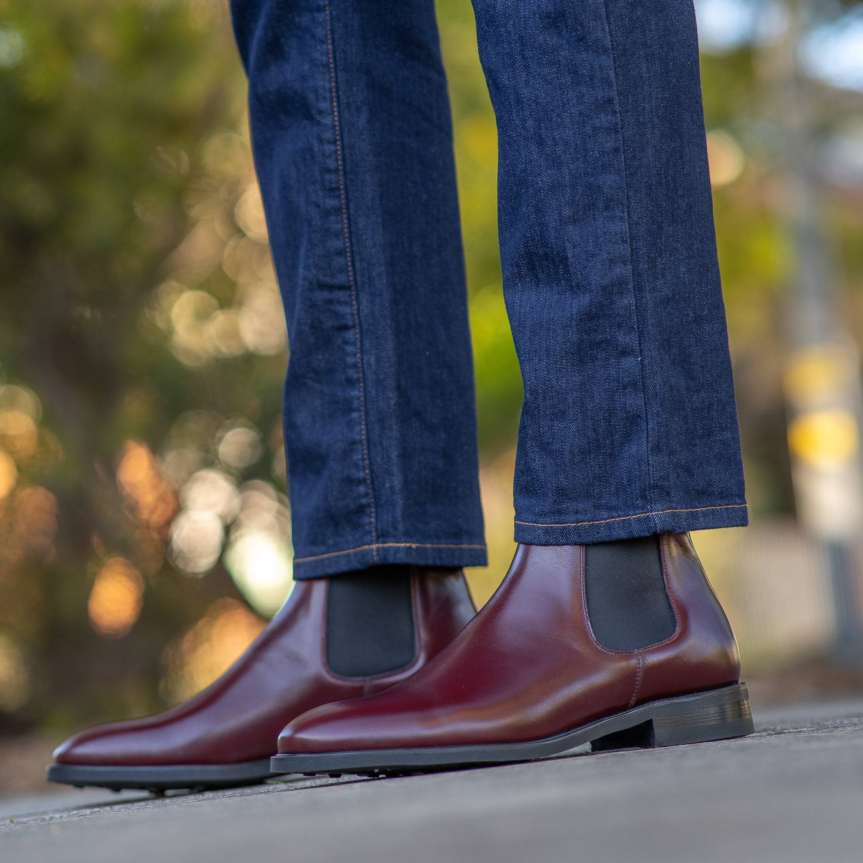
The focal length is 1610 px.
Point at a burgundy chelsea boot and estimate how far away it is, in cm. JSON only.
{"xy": [552, 672], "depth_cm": 99.6}
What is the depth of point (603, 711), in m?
0.999
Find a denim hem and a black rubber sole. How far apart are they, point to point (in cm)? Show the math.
Denim hem: pixel (632, 525), depth ~ 100.7 cm
Black rubber sole: pixel (601, 735), depth ~ 101.2 cm
Difference across the image ~ 13.4 cm
Depth difference = 101.2 - 100.7 = 0.5 cm
Straight-line distance = sqrt(difference across the image**2 + depth difference**2) = sqrt(13.4**2 + 0.5**2) = 13.4 cm
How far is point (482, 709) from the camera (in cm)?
98.2
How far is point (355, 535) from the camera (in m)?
1.123
